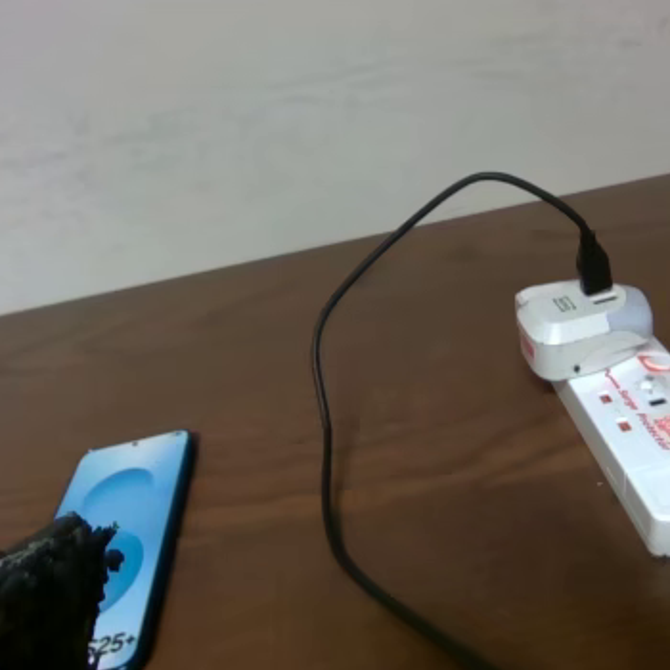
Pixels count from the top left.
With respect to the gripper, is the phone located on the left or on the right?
left

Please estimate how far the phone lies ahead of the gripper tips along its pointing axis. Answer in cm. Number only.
20.9

